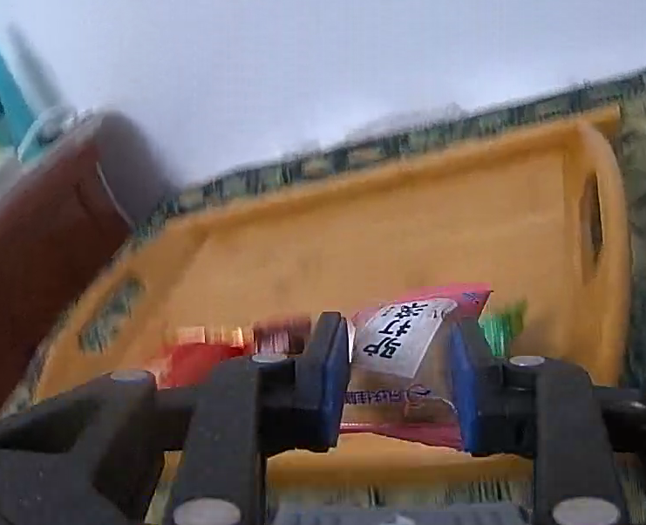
Query: Work out how far point [179, 247] is from point [348, 17]. Report lengths in millimeters. Number only.
Result: 278
Query: What depth would a depth sensor at the camera report for point [240, 453] (millimeters)? Number only.
Result: 74
Query: How far is point [78, 263] from me, looking through this camera (millimeters)? Number only.
Result: 674
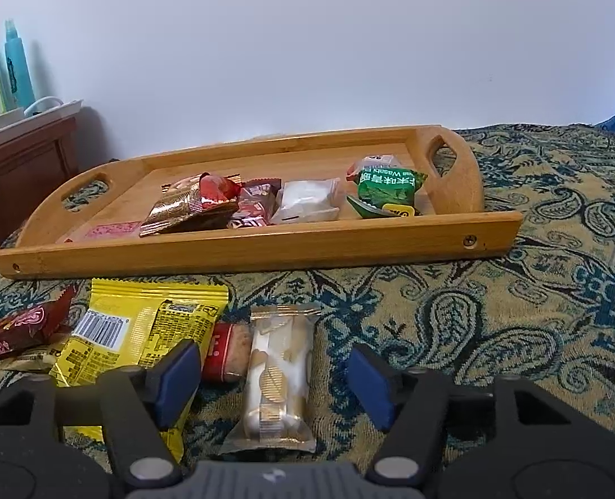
Query: Work out how far point [117, 292] is from point [466, 71]. Report lengths in millimeters. Number only.
Result: 601
Query: What depth would a depth sensor at the camera report for point [213, 350] (millimeters)? Number only.
Result: 165
Query: How far is point [466, 71] from me, looking through this camera (millimeters)? Number only.
Result: 576
